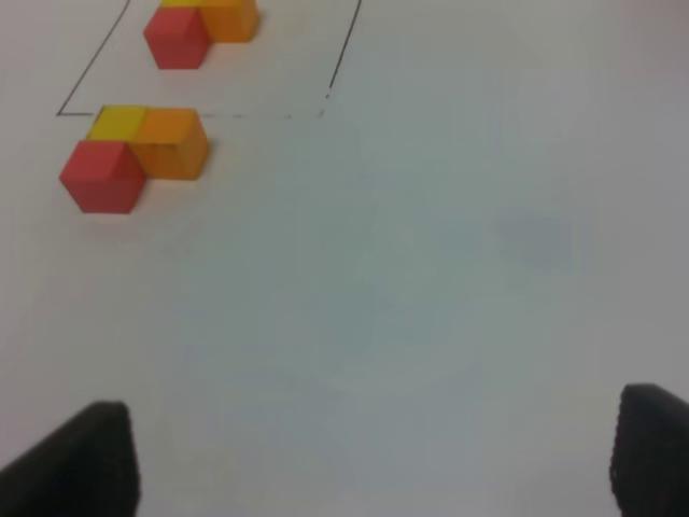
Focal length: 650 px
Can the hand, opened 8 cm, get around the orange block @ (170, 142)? Yes
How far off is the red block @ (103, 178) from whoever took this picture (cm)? Approx. 48.0 cm
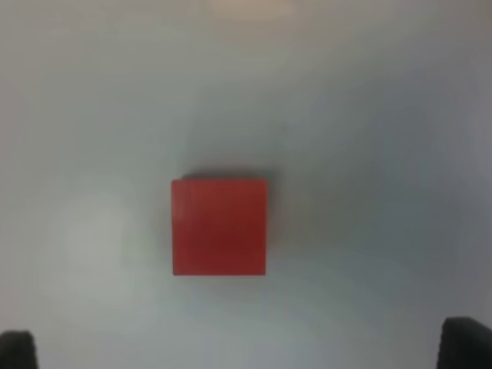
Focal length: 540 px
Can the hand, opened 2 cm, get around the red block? No
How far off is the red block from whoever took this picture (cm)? Approx. 22.6 cm
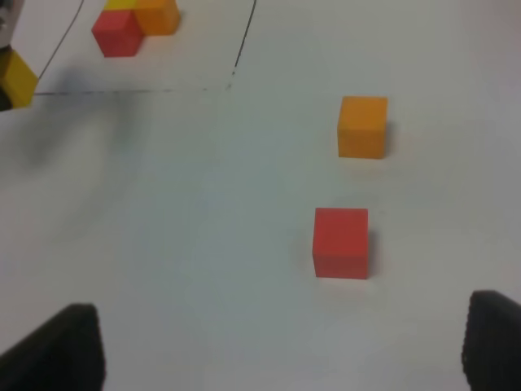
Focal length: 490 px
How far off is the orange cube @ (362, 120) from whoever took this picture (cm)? Approx. 43.4 cm
